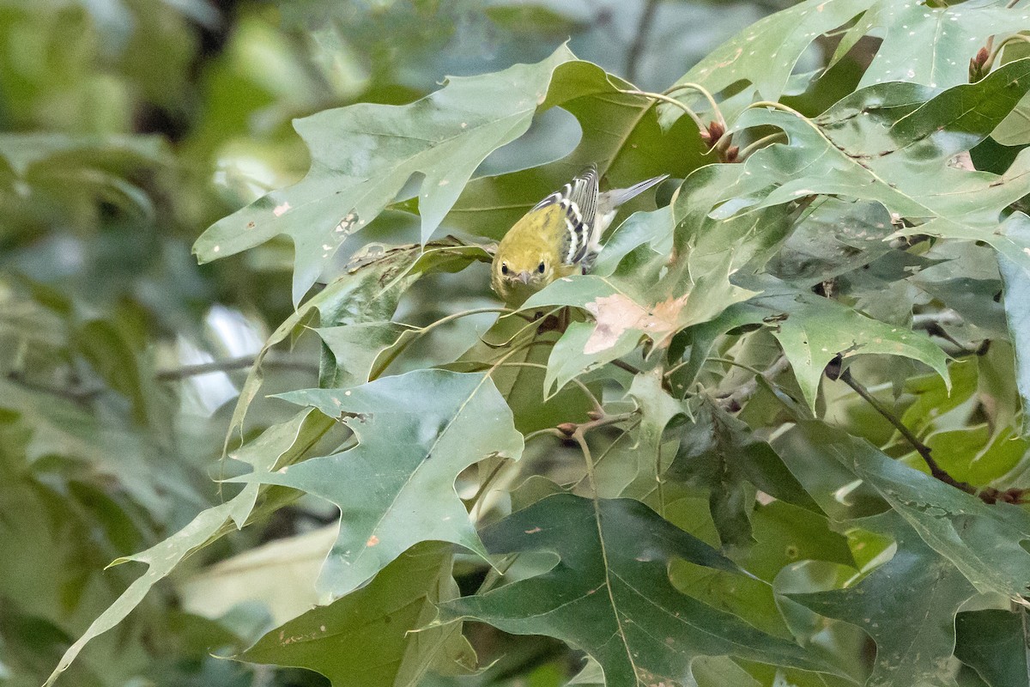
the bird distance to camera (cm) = 72.4
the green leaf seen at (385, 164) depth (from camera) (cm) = 53.2
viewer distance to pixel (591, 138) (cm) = 56.1
